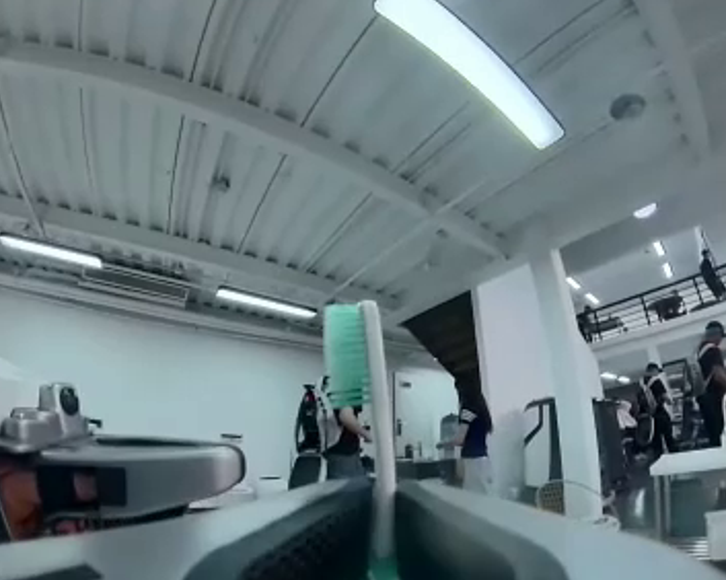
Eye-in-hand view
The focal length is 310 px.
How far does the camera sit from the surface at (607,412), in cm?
231.5 cm

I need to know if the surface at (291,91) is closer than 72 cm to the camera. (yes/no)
no

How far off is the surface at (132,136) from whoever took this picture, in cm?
180.3 cm

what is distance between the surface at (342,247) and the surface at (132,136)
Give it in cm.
193.0 cm

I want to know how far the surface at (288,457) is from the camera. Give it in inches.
155.5 in

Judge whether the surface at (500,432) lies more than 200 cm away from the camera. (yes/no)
yes

